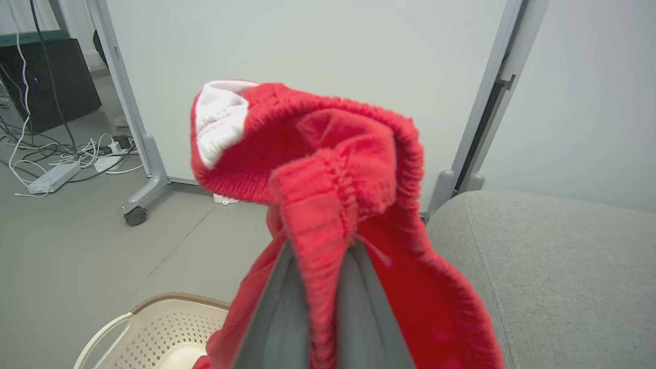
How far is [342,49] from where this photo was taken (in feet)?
1.908

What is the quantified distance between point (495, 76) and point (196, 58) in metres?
0.742

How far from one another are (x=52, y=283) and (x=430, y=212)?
1067 millimetres

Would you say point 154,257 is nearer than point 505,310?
No

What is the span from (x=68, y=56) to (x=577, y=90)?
2.393m

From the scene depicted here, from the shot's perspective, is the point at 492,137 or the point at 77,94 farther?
the point at 77,94

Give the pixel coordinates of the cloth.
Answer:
[318, 154]

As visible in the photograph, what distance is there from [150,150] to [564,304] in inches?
41.49

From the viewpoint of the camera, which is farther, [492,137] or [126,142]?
[126,142]

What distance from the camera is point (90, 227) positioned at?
2.557ft

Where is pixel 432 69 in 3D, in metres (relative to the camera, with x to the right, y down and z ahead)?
(0.247, -0.259, 0.569)

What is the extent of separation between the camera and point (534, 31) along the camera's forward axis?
489mm

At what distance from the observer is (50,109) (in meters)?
1.368

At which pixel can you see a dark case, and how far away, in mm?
[50,82], 1337 mm

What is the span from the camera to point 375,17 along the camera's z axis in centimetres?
53.5

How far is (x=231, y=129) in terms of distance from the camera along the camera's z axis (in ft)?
0.268

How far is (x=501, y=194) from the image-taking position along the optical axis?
426 millimetres

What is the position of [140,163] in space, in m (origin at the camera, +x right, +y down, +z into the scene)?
(-0.851, -0.088, 1.131)

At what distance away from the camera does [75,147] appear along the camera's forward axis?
3.898ft
